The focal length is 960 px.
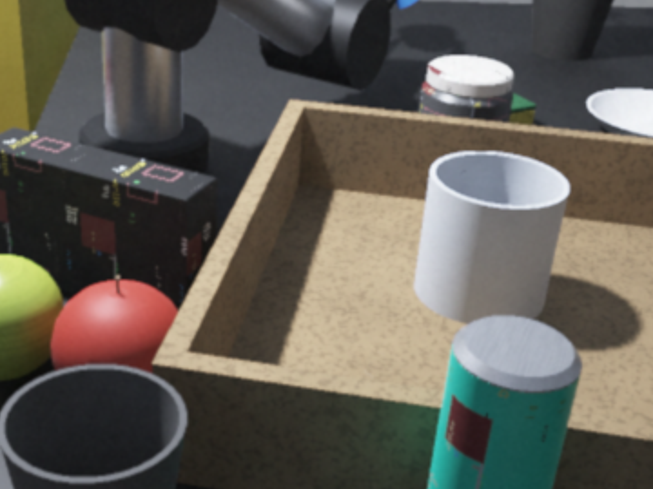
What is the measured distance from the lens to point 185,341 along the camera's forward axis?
0.490 metres

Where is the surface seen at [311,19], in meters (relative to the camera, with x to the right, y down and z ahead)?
(-0.015, -0.201, 0.866)

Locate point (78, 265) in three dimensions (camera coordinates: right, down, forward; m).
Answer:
(-0.170, 0.014, 0.649)

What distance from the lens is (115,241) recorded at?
62.6cm

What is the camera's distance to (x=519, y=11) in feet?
4.743

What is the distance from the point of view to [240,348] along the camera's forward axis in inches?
24.18

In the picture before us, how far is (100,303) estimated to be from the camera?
20.67 inches

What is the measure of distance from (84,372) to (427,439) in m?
0.167

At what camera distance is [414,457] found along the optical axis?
18.66 inches

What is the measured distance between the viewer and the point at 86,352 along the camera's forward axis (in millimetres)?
513

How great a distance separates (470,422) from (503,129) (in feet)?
1.434

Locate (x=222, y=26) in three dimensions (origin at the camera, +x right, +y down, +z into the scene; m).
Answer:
(-0.140, -0.291, 1.283)

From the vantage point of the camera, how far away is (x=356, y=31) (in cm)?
88.5

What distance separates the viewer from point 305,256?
0.730 m
